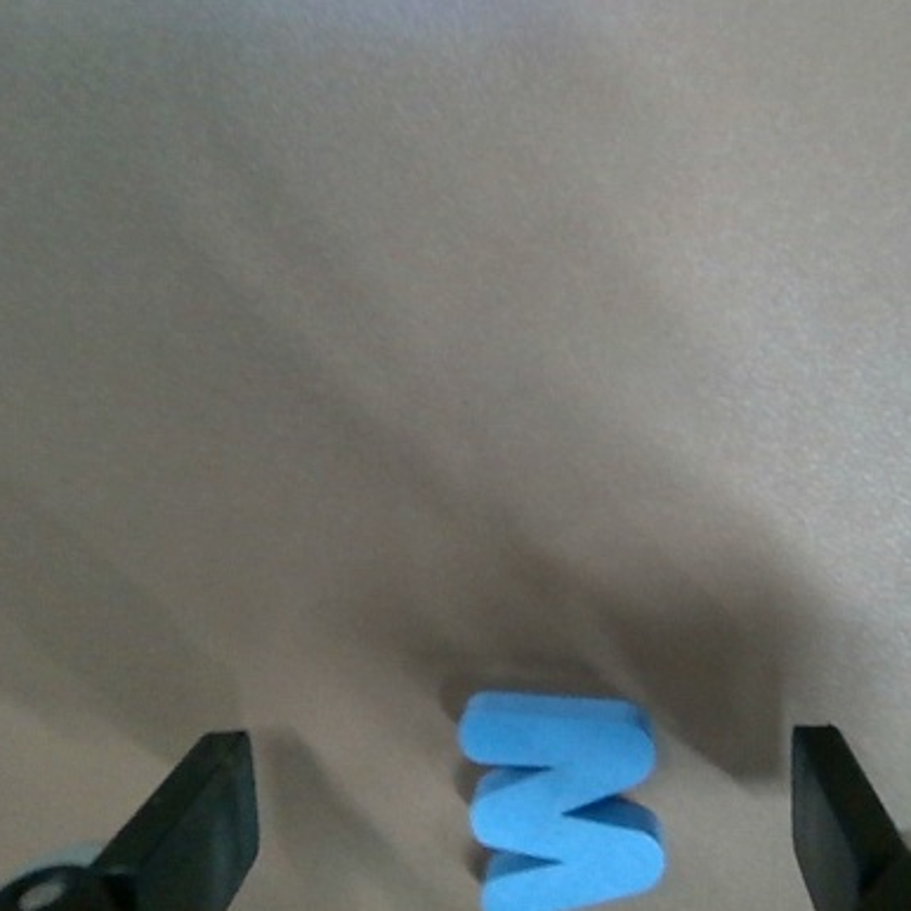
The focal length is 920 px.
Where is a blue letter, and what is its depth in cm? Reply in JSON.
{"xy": [572, 843], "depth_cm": 14.9}
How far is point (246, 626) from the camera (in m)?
0.151
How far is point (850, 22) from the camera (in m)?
0.139
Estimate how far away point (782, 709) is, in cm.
15.3
